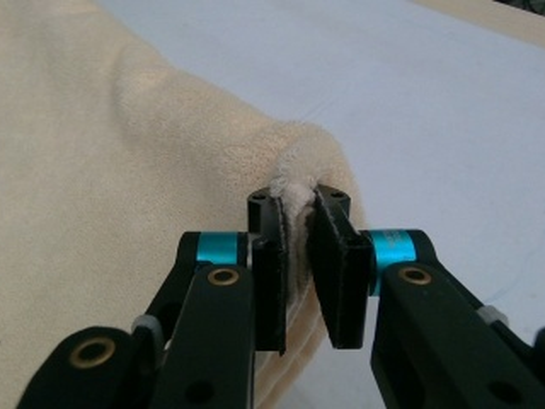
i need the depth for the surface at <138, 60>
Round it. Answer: 24 cm.
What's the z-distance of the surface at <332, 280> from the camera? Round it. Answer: 8 cm.
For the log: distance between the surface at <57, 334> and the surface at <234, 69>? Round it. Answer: 19 cm.
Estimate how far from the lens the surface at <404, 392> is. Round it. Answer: 6 cm.
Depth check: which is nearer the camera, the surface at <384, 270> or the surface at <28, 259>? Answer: The surface at <384, 270>.
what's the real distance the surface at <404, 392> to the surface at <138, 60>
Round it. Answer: 24 cm.
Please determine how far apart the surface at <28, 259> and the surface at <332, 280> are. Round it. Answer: 16 cm.
